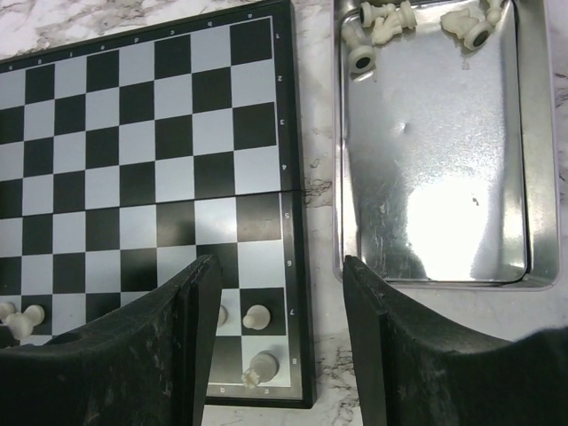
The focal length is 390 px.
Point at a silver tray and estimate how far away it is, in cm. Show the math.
Pixel: (447, 197)
Edges: (335, 144), (554, 143)
Apparent size = sqrt((554 - 335)^2 + (144 - 143)^2) = 219 px
True size: about 13.3 cm
Distance from the camera = focal length * true size / apparent size = 390 * 13.3 / 219 = 23.7 cm
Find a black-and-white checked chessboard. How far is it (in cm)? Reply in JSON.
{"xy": [141, 159], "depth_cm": 29.1}
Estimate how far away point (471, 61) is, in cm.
25.2
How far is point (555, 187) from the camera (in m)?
0.224
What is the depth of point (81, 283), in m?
0.294
